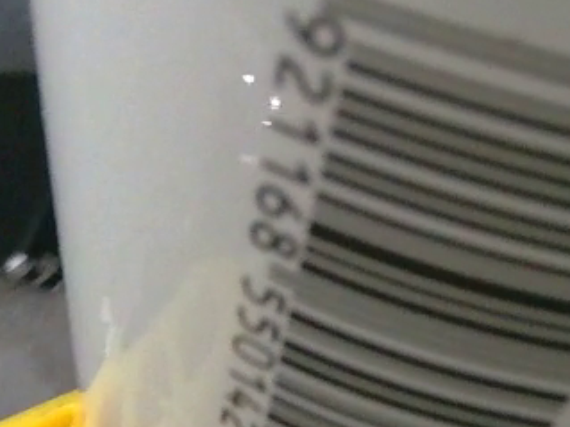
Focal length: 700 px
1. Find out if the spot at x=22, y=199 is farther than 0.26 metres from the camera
Yes
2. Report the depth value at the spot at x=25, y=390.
Roughly 63.7 centimetres.
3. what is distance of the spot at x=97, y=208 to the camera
I'd say 5.6 centimetres.
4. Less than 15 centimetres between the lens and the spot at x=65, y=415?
Yes
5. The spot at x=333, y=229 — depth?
Around 4.5 centimetres.
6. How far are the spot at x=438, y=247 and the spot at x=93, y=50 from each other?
approx 2.8 centimetres
